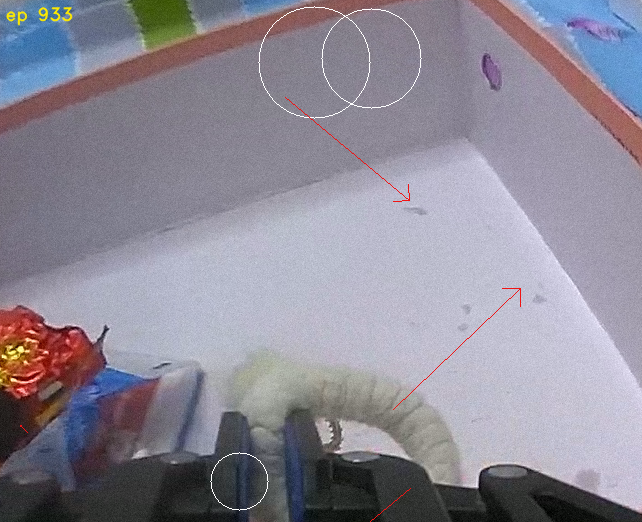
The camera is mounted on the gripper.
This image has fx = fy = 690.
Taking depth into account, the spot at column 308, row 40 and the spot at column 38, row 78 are thirty-two centimetres apart.
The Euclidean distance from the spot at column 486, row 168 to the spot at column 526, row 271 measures eight centimetres.
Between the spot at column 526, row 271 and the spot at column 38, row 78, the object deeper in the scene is the spot at column 38, row 78.
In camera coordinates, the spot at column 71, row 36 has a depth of fifty-six centimetres.
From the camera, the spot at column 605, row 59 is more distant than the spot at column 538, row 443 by seventeen centimetres.
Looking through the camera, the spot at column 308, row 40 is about thirty-five centimetres away.
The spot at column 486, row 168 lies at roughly forty centimetres from the camera.
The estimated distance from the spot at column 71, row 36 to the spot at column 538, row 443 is fifty-one centimetres.
